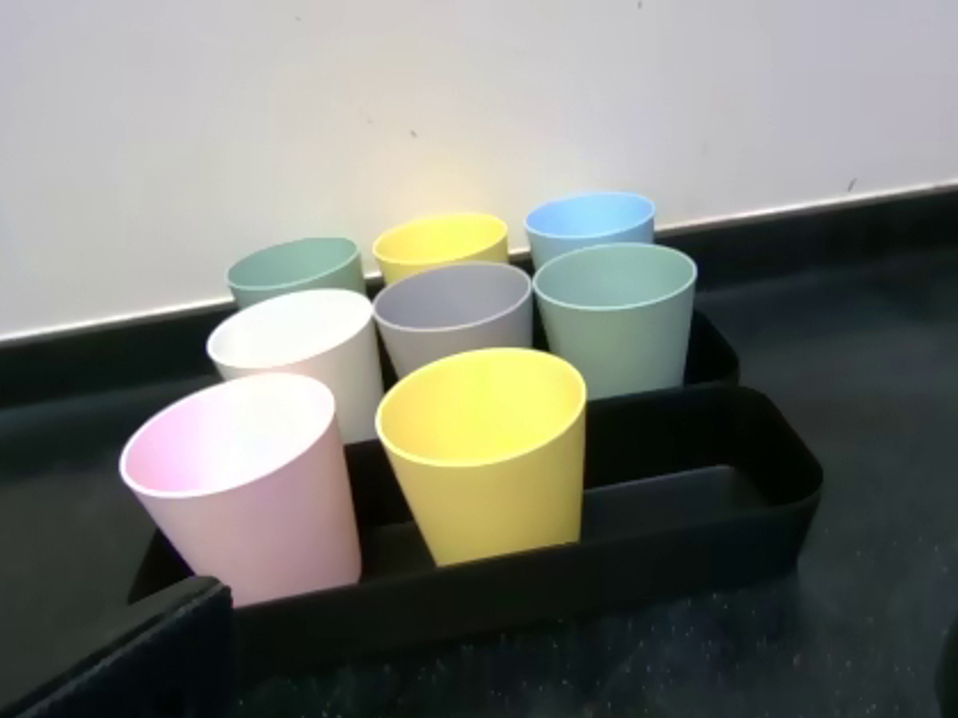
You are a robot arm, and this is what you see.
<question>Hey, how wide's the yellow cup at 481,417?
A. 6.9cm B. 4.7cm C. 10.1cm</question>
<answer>A. 6.9cm</answer>
